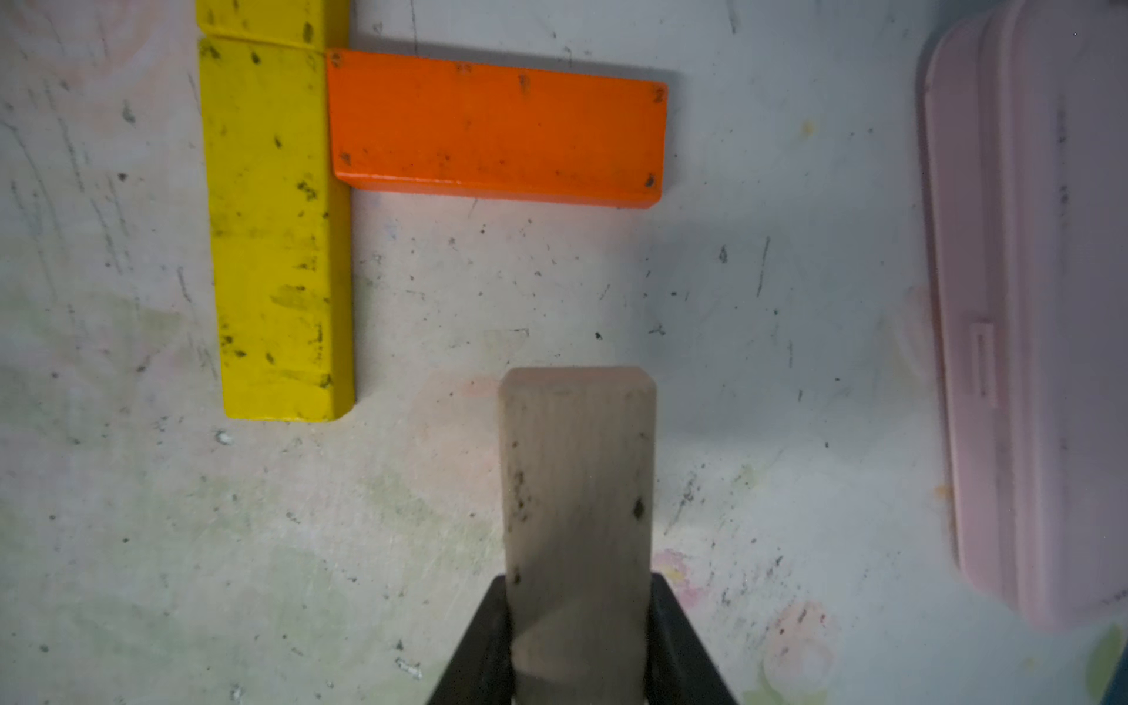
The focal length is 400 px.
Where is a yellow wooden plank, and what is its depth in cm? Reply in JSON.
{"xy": [276, 194], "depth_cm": 10.4}
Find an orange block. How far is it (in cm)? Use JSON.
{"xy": [452, 128], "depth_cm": 10.6}
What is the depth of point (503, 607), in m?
0.08
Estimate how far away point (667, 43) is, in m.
0.12
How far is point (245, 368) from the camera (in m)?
0.11
